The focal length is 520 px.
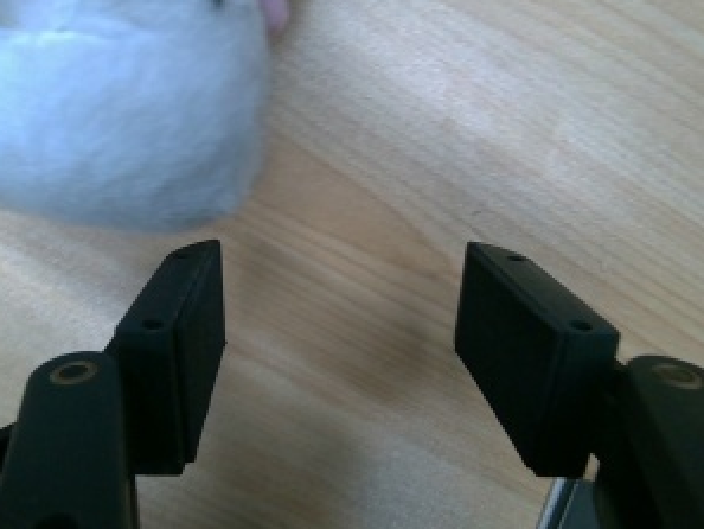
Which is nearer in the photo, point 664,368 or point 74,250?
point 664,368

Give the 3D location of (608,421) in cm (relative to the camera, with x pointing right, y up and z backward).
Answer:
(3.4, -2.1, -7.3)

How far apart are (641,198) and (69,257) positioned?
0.129 meters

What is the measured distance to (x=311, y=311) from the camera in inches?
4.52

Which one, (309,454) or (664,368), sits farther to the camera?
(309,454)

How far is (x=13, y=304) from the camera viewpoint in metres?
0.102

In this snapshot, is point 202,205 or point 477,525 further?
point 477,525

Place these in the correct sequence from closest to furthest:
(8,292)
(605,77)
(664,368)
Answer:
(664,368)
(8,292)
(605,77)

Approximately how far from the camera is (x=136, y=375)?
6.8 centimetres

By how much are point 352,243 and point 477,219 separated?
2.9 cm

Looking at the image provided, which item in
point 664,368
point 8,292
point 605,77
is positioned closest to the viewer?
point 664,368

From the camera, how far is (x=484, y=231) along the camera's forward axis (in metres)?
0.120

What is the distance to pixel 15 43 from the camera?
0.051 meters

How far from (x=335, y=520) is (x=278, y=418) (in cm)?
2.8

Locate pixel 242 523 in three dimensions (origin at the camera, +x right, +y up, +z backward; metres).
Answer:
(-0.025, -0.059, -0.115)

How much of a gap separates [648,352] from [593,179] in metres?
0.044

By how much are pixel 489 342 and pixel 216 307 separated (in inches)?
1.85

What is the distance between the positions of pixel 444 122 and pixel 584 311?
2.21 inches

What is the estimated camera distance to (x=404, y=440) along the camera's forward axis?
4.73 inches

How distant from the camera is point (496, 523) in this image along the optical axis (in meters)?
0.126

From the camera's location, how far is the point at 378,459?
4.70 inches

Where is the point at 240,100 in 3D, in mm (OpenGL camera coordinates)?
(-15, 21, -66)

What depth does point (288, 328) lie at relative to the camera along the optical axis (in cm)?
11.4
